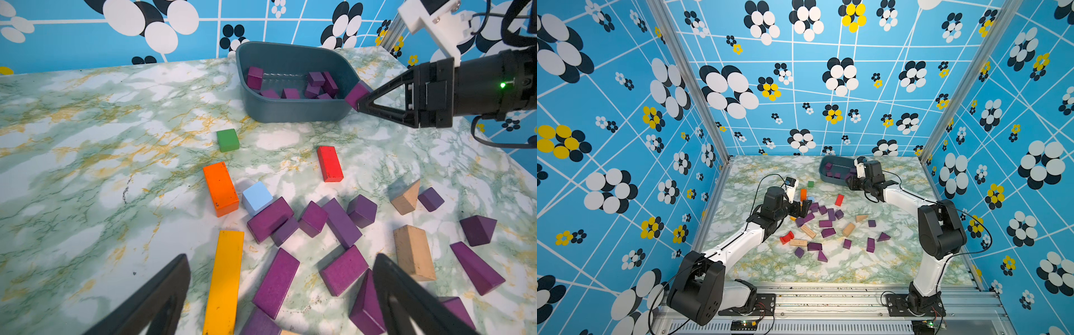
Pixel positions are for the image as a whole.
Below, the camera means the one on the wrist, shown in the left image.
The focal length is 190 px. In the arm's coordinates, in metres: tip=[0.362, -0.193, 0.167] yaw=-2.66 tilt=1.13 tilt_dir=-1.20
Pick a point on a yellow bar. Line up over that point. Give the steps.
Yellow bar: at (225, 283)
Spot straight below the gripper: (248, 288)
Gap right in the picture ≈ -0.027 m
Gap up in the picture ≈ 0.003 m
Picture right, in the arm's axes = (cos(yaw), sin(yaw)) = (cos(-2.66), sin(-2.66)) = (-0.886, -0.463)
Picture up, in the arm's axes = (-sin(yaw), cos(yaw)) = (0.463, -0.886)
Move = gap right × picture right + gap up × picture up = -0.027 × (-0.886, -0.463) + 0.003 × (0.463, -0.886) = (0.025, 0.010) m
Target = tip + move = (0.362, -0.193) + (0.025, 0.010) = (0.387, -0.183) m
Distance to move = √(0.025² + 0.010²) = 0.027 m
Lined up already (within 0.02 m)? 0.027 ≥ 0.02, so no
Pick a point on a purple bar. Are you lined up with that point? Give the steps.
Purple bar: at (276, 282)
Spot straight below the gripper: (248, 288)
Gap right in the picture ≈ 0.029 m
Gap up in the picture ≈ 0.005 m
Picture right, in the arm's axes = (cos(yaw), sin(yaw)) = (cos(-2.66), sin(-2.66)) = (-0.886, -0.463)
Picture up, in the arm's axes = (-sin(yaw), cos(yaw)) = (0.463, -0.886)
Move = gap right × picture right + gap up × picture up = 0.029 × (-0.886, -0.463) + 0.005 × (0.463, -0.886) = (-0.023, -0.018) m
Target = tip + move = (0.362, -0.193) + (-0.023, -0.018) = (0.339, -0.211) m
Distance to move = √((-0.023)² + (-0.018)²) = 0.029 m
Lined up (within 0.02 m)? 0.029 ≥ 0.02, so no
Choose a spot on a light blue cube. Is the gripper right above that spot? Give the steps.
Light blue cube: at (256, 197)
Spot straight below the gripper: (248, 288)
Gap right in the picture ≈ 0.000 m
Gap up in the picture ≈ 0.091 m
Picture right, in the arm's axes = (cos(yaw), sin(yaw)) = (cos(-2.66), sin(-2.66)) = (-0.886, -0.463)
Picture up, in the arm's axes = (-sin(yaw), cos(yaw)) = (0.463, -0.886)
Move = gap right × picture right + gap up × picture up = 0.000 × (-0.886, -0.463) + 0.091 × (0.463, -0.886) = (0.042, -0.081) m
Target = tip + move = (0.362, -0.193) + (0.042, -0.081) = (0.404, -0.274) m
Distance to move = √(0.042² + (-0.081)²) = 0.091 m
Lined up (within 0.02 m)? 0.091 ≥ 0.02, so no
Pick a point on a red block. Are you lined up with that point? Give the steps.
Red block: at (329, 163)
Spot straight below the gripper: (248, 288)
Gap right in the picture ≈ 0.120 m
Gap up in the picture ≈ 0.167 m
Picture right, in the arm's axes = (cos(yaw), sin(yaw)) = (cos(-2.66), sin(-2.66)) = (-0.886, -0.463)
Picture up, in the arm's axes = (-sin(yaw), cos(yaw)) = (0.463, -0.886)
Move = gap right × picture right + gap up × picture up = 0.120 × (-0.886, -0.463) + 0.167 × (0.463, -0.886) = (-0.029, -0.204) m
Target = tip + move = (0.362, -0.193) + (-0.029, -0.204) = (0.333, -0.397) m
Distance to move = √((-0.029)² + (-0.204)²) = 0.206 m
Lined up (within 0.02 m)? 0.206 ≥ 0.02, so no
